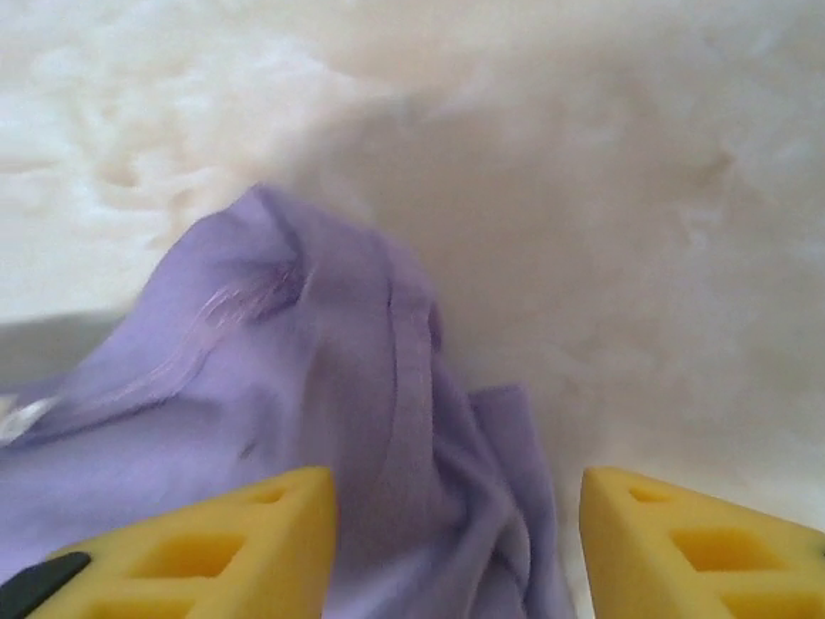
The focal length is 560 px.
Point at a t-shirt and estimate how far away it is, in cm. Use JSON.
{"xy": [356, 363], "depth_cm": 11.9}
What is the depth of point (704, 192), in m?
0.13
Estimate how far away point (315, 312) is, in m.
0.12
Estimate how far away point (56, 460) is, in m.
0.13
